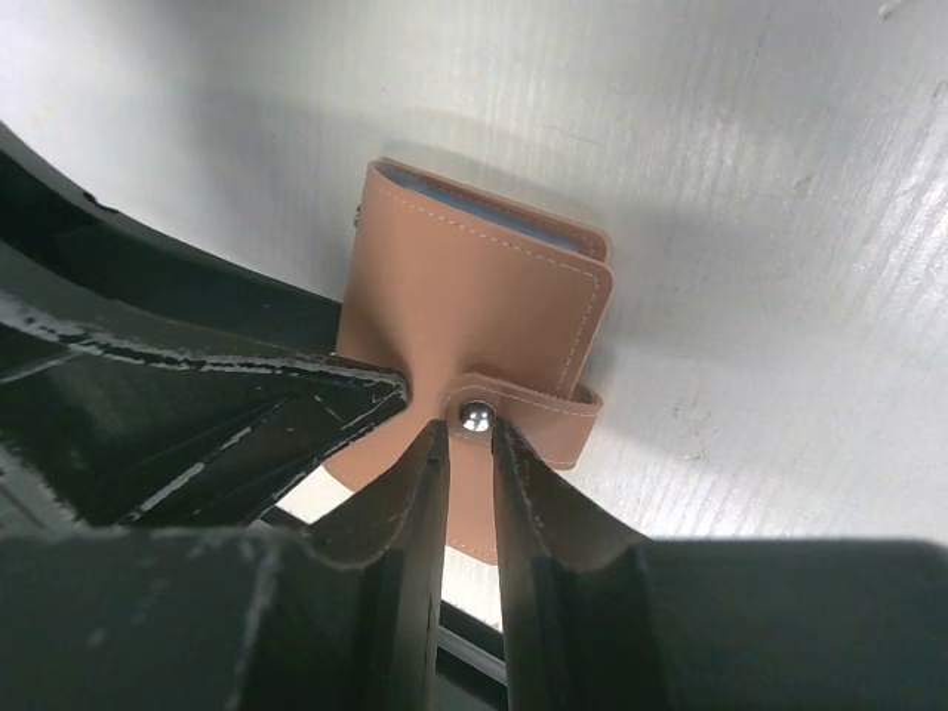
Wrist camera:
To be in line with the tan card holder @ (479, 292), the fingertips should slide 2 mm to the right.
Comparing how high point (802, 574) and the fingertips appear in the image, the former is lower.
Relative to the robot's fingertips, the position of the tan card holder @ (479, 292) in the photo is higher.
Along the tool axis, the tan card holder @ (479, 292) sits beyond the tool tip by 27 mm.
